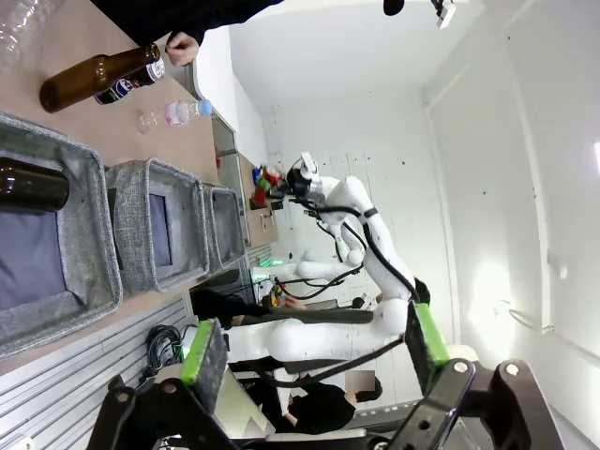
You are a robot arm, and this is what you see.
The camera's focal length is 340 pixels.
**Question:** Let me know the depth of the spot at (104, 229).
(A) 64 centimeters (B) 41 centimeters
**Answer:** B

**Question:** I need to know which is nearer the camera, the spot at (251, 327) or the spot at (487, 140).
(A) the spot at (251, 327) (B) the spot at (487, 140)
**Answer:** A

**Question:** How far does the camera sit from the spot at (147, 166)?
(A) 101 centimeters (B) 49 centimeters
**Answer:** B

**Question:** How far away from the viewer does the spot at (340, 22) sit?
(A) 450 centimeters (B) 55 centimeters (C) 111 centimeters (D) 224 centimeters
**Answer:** D

